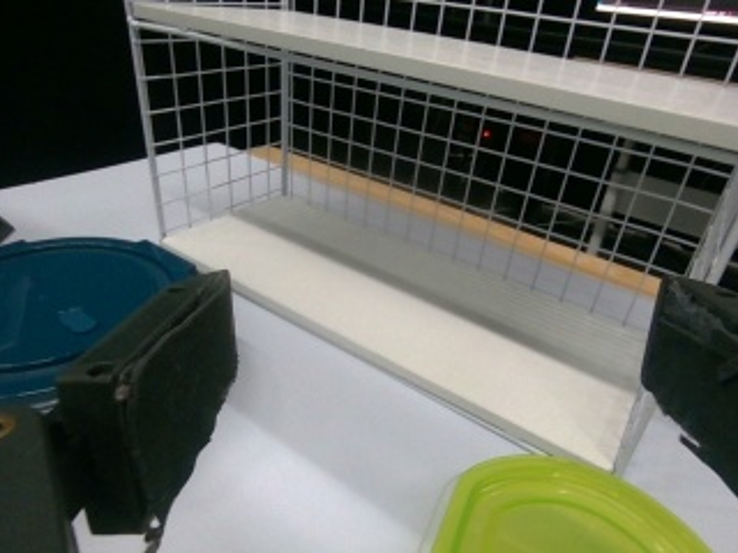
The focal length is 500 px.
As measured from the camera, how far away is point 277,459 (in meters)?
0.275

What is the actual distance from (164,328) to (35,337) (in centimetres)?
21.6

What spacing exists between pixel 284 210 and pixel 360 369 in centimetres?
23.6

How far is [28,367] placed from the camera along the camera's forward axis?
0.228 m

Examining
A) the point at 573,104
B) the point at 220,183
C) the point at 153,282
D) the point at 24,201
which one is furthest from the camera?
the point at 220,183

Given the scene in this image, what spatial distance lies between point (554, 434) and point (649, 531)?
3.96 inches

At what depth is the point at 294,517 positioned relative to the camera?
0.247 m

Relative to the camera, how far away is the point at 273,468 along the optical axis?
270mm

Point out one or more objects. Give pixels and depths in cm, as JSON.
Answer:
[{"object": "green lid", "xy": [563, 508], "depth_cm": 19.5}]

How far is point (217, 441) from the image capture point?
0.283 metres

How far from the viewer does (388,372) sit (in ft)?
1.122

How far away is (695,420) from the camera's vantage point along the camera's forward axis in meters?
0.080

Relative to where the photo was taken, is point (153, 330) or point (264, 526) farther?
point (264, 526)

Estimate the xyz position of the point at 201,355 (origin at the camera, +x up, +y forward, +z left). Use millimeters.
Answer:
(-13, 82, 27)

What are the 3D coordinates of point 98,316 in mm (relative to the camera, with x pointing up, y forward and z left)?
(-21, 262, 139)

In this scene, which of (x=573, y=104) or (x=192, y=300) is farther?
(x=573, y=104)

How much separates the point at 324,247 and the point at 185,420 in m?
0.386

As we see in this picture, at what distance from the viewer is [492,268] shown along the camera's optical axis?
480 millimetres
